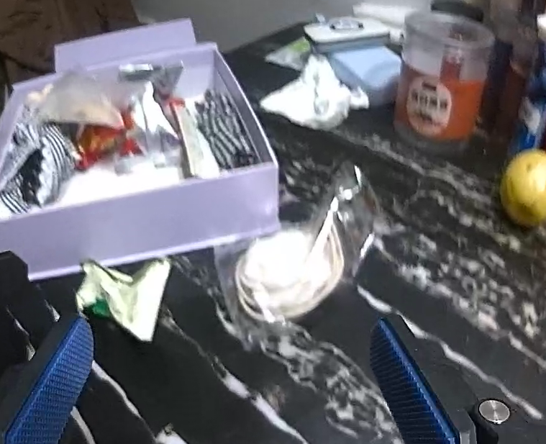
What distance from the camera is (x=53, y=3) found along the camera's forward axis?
731mm

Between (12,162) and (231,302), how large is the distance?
0.213 m

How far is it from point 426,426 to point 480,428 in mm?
12

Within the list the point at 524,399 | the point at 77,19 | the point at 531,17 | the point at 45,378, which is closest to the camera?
the point at 45,378

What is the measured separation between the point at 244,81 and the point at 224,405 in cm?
37.7

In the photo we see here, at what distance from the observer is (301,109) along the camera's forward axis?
0.439m

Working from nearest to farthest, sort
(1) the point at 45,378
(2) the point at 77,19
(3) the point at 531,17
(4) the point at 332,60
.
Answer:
(1) the point at 45,378 < (3) the point at 531,17 < (4) the point at 332,60 < (2) the point at 77,19

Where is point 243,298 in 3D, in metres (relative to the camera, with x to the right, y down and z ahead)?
(-0.018, 0.047, 0.266)

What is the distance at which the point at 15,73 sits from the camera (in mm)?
713

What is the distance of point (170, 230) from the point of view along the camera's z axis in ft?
0.957

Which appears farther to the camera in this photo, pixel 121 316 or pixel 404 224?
pixel 404 224

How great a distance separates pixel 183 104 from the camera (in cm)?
41.0

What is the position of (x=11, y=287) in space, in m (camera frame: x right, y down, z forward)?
(-0.089, 0.024, 0.132)

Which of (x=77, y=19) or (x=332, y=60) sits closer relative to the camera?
(x=332, y=60)

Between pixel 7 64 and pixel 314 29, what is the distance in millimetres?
601

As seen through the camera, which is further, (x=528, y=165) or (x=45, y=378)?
(x=528, y=165)

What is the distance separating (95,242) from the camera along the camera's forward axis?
0.918 ft

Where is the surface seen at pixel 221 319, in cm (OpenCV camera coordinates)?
(-3.1, 6.0, 26.6)

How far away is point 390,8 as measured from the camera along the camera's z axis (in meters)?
0.557

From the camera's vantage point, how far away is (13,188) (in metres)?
0.312

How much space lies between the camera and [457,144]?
15.01 inches

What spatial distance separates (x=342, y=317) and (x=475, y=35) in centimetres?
26.3

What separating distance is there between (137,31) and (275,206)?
467mm
